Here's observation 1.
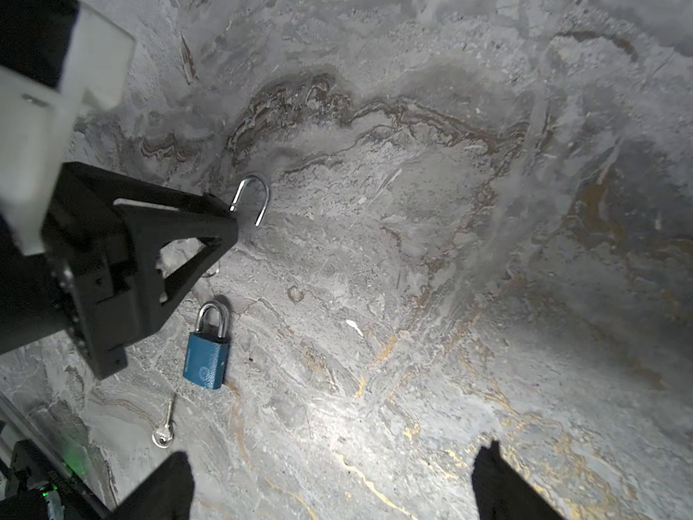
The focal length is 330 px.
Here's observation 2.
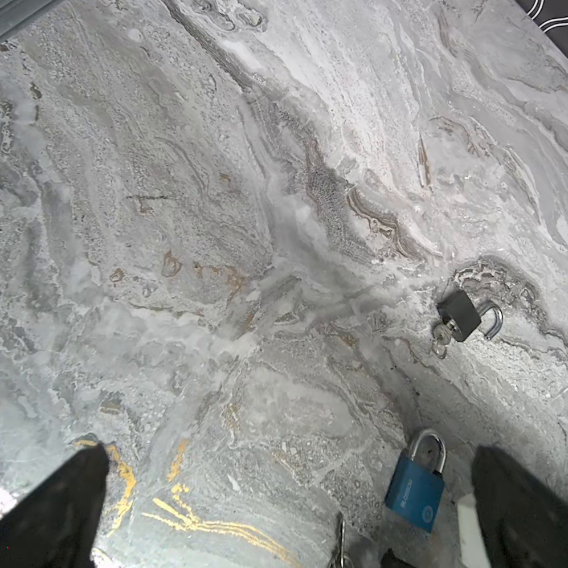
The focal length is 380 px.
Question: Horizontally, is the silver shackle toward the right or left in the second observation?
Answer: right

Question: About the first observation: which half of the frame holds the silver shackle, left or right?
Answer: left

